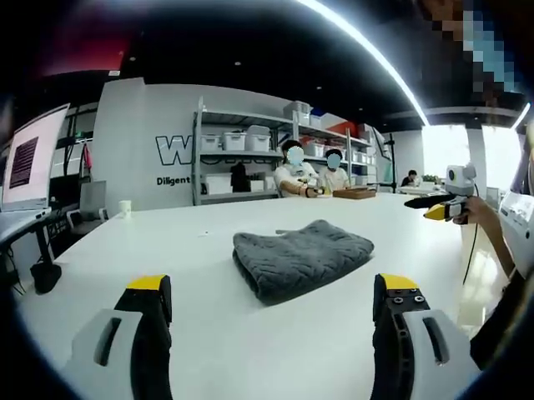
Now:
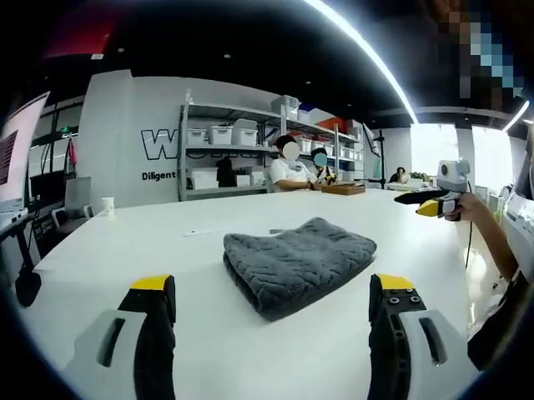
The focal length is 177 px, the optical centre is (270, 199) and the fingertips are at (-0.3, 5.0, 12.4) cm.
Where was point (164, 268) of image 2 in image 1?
[176, 264]
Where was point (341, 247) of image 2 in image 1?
[338, 245]
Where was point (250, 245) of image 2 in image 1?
[256, 242]
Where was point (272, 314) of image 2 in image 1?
[270, 300]
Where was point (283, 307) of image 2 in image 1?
[279, 294]
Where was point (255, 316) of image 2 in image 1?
[255, 301]
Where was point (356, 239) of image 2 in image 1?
[354, 239]
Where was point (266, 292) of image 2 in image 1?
[265, 280]
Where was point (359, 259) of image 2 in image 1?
[354, 257]
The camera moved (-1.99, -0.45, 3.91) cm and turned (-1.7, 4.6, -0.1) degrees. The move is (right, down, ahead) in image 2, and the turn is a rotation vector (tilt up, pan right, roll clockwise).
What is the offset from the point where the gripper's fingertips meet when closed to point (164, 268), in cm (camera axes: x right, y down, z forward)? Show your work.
Same point in image 1: (176, 264)
Lens distortion: too large to triangulate
Depth by eye ≈ 25.7 cm
Right of the camera ≈ -18.7 cm
Down from the camera ≈ 12.3 cm
Offset = (right, down, depth) - fingertips = (-18.7, 12.3, 25.7) - (-0.3, 5.0, 12.4) = (-18.4, 7.3, 13.3) cm
If I closed now, would that point be between the fingertips? no
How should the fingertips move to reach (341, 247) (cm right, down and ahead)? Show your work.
Same point in image 1: (338, 245)
Lens distortion: too large to triangulate
Depth by eye ≈ 28.5 cm
Right of the camera ≈ 12.5 cm
Down from the camera ≈ 8.4 cm
Offset = (right, down, depth) - fingertips = (12.5, 8.4, 28.5) - (-0.3, 5.0, 12.4) = (12.8, 3.4, 16.1) cm
If I closed now, would that point be between the fingertips? no
